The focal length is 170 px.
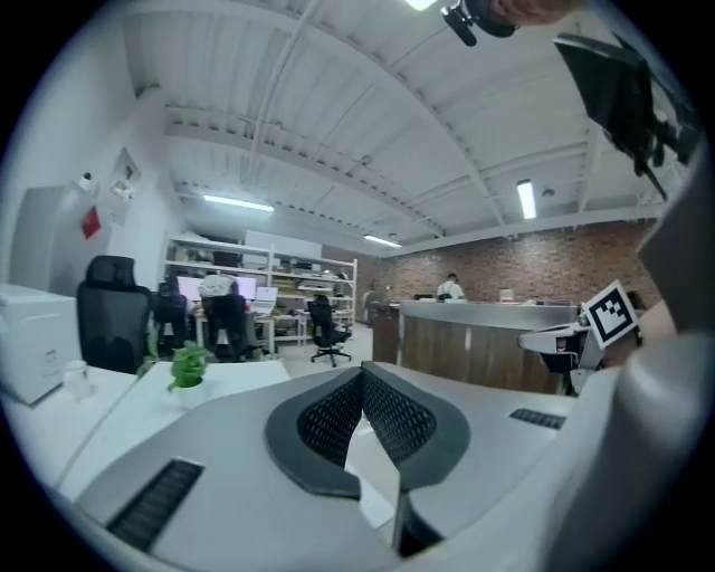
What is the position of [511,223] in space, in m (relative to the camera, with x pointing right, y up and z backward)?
(3.202, 1.203, -2.757)

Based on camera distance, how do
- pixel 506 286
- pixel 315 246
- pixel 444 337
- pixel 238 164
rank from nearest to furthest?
pixel 444 337 < pixel 238 164 < pixel 506 286 < pixel 315 246

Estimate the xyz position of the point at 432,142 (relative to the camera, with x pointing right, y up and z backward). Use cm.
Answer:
(86.9, 164.4, -157.4)

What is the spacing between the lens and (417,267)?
4747 millimetres

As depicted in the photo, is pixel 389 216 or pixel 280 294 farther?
pixel 389 216

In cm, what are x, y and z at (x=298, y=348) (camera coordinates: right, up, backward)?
(-116.5, -129.4, -301.7)

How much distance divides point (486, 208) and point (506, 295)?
1773 millimetres

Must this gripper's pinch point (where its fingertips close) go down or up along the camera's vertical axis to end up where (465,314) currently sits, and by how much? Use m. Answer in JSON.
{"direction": "down", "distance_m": 0.079}

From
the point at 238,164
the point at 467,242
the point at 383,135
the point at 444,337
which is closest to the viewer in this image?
the point at 444,337

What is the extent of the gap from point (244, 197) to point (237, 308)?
8.645ft

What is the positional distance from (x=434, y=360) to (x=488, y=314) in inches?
12.65

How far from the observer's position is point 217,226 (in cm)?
312.1

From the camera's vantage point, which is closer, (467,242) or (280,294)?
(280,294)

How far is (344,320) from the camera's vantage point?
399.8cm

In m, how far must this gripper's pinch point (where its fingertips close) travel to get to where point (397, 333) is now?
0.87

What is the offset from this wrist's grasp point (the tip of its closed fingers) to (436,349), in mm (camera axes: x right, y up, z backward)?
(335, -253, -578)

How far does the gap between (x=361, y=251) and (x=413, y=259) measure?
5.180 ft

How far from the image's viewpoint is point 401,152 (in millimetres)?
1812

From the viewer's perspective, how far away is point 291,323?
3.93 meters

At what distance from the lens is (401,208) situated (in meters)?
3.10

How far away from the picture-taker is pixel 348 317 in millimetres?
3958

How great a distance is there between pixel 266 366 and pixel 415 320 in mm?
748

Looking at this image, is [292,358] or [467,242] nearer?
[292,358]

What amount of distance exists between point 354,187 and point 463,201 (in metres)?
2.04

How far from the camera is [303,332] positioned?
3.31 meters

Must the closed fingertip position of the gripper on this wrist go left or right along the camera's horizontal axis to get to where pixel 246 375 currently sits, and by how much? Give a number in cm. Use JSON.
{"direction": "left", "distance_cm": 47.0}

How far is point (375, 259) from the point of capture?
242.61 inches
